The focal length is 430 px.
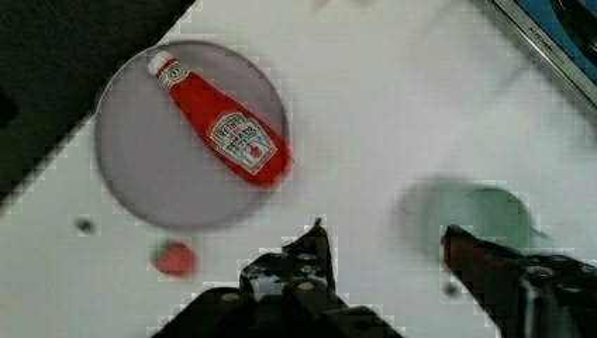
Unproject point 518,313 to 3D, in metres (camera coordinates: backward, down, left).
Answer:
(-0.123, 0.041, -0.059)

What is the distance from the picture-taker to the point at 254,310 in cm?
10.6

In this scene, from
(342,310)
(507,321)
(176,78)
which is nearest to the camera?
(342,310)

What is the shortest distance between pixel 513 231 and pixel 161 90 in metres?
0.505

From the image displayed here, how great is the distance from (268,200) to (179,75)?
20.0cm

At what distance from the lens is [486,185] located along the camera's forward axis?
23.89 inches

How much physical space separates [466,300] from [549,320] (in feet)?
1.803

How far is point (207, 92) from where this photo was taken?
549mm

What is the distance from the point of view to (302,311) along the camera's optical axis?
0.319 feet

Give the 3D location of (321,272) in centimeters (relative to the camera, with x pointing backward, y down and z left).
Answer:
(-12.1, 3.0, -0.4)

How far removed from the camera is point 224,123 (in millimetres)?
538

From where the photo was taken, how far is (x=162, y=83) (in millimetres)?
561

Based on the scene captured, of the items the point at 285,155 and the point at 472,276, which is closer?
the point at 472,276

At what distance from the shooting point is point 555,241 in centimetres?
61.1

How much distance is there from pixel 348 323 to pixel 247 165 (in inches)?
18.33

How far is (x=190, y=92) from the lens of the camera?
54.5 cm

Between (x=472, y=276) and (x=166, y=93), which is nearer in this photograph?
(x=472, y=276)

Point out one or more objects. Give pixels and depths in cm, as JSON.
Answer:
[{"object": "green cup", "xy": [486, 214], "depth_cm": 60.6}]
